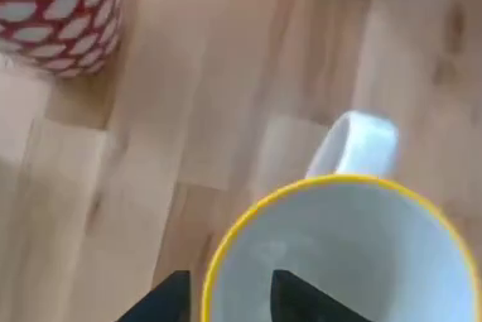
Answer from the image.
If you scatter-plot the objects' pixel coordinates on matplotlib's default y-up axes without inverting them, which of the red-and-white patterned mug at (52, 25) or the orange-rimmed white ceramic mug at (343, 229) is plotted lower? The red-and-white patterned mug.
Suppose the image is mirrored across its vertical midline. Is the red-and-white patterned mug at (52, 25) then left or right of centre? Right.
Reading the photo left to right like a line of English text, do you come to the red-and-white patterned mug at (52, 25) before or after the photo's centre? Before.
If you scatter-plot the objects' pixel coordinates on matplotlib's default y-up axes without inverting them, which of the orange-rimmed white ceramic mug at (343, 229) or the red-and-white patterned mug at (52, 25) is plotted higher? The orange-rimmed white ceramic mug.
Sharing only one half of the picture, left or right, which half would mostly show the orange-rimmed white ceramic mug at (343, 229)? Right.
